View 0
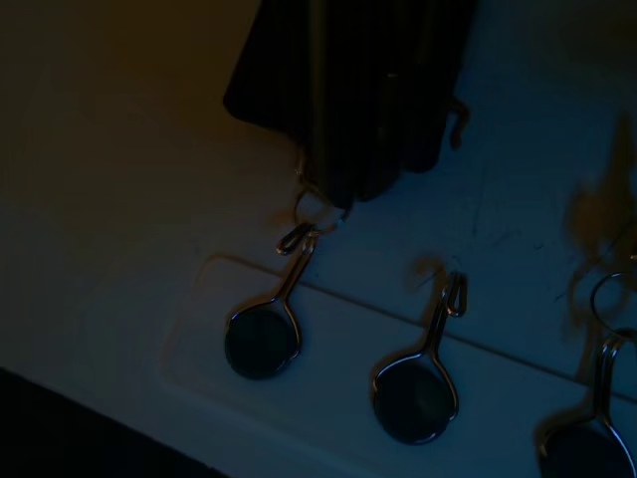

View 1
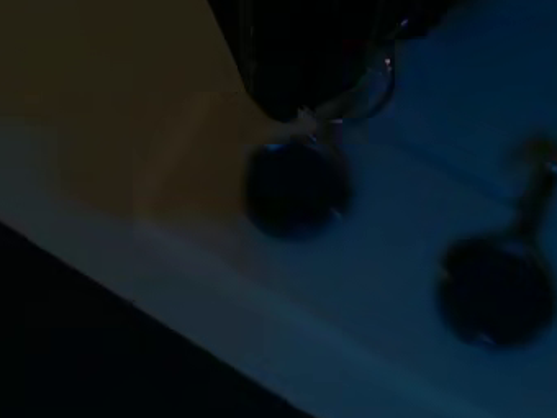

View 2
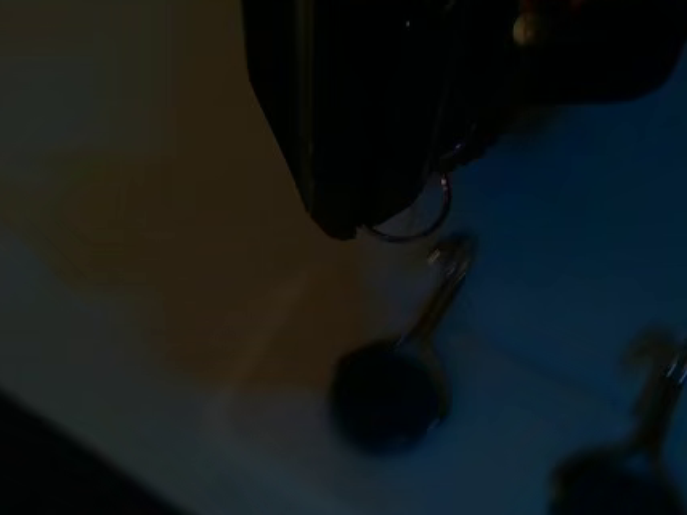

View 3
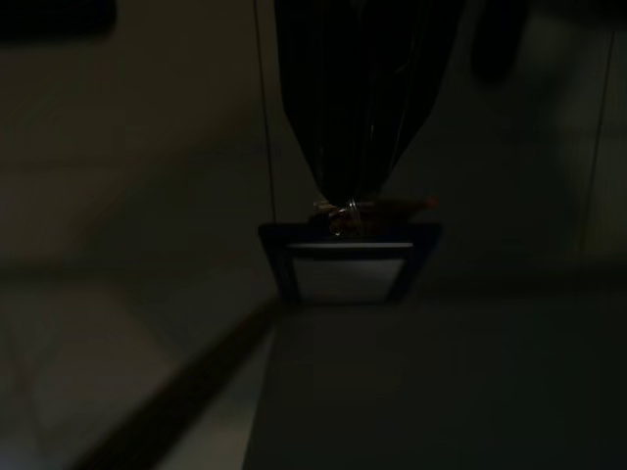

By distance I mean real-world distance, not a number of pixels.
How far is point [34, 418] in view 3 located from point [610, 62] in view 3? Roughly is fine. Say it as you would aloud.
one hundred forty-four centimetres
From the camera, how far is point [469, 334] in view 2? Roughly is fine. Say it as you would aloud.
twelve centimetres
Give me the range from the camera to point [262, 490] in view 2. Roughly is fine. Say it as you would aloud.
eleven centimetres
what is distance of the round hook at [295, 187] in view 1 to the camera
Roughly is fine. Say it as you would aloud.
thirteen centimetres
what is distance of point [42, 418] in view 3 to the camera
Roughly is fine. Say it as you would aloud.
ninety-seven centimetres
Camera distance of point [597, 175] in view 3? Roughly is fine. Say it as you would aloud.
sixty-seven centimetres
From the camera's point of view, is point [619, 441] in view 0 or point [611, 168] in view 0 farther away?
point [611, 168] in view 0
